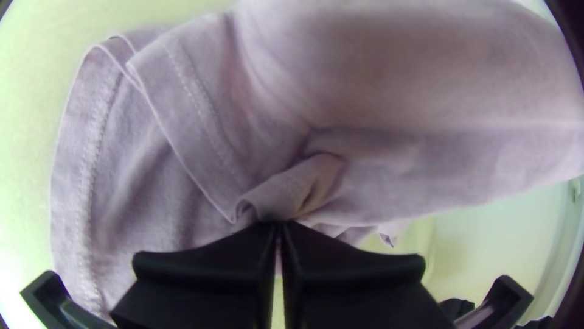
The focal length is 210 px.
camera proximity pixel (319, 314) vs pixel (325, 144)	Pixel (319, 314).
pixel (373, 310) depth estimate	1.3 inches.
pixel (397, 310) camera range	1.3 inches.
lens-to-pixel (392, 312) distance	1.3 inches.
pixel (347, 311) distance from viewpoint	1.4 inches.
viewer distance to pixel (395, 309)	1.3 inches.
